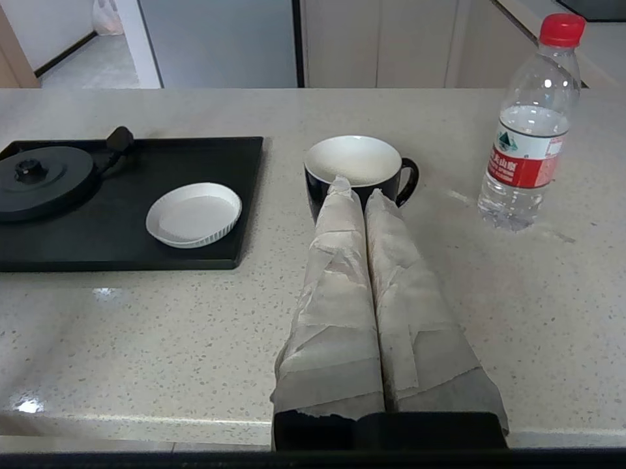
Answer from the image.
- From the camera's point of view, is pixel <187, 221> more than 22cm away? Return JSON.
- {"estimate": true}
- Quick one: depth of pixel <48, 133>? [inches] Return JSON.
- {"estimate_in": 25}
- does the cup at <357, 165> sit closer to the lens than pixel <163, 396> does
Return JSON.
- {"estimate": false}
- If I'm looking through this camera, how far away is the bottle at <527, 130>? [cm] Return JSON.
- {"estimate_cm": 36}
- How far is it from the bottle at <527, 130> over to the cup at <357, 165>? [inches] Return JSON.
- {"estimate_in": 6}
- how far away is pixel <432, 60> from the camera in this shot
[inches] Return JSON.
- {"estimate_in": 69}
